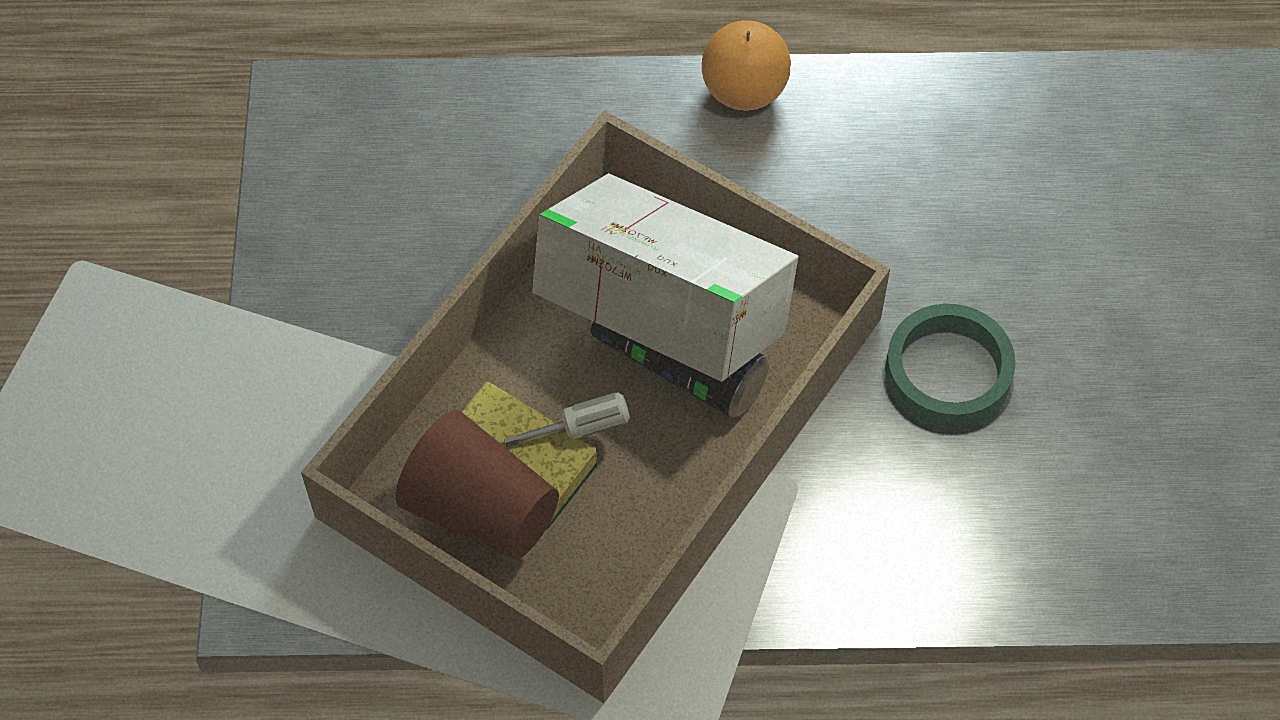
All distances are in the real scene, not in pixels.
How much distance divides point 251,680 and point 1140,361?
3.891 feet

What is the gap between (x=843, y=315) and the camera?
1.694 m

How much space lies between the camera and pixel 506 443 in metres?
1.602

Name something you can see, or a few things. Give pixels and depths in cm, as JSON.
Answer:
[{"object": "box", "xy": [664, 275], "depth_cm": 154.1}]

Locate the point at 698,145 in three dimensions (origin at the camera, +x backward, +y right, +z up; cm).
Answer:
(-177.8, 4.8, 17.5)

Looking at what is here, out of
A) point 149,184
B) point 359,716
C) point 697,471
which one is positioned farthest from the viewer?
point 149,184

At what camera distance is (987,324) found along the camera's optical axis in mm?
1667

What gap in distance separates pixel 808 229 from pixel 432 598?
1.293 feet

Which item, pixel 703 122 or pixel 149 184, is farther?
pixel 149 184

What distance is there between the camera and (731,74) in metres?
1.744

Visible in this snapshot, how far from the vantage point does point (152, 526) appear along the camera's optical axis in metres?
1.611

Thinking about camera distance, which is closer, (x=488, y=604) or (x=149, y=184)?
(x=488, y=604)

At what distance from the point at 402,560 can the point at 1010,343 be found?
1.600 ft

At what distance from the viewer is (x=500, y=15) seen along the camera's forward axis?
2.912m

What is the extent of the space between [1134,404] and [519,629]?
50.4 cm

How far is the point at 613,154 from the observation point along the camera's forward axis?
173.1 centimetres

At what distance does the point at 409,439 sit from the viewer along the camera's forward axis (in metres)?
1.642

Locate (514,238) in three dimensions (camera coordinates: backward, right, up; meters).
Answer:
(-1.655, -0.095, 0.092)
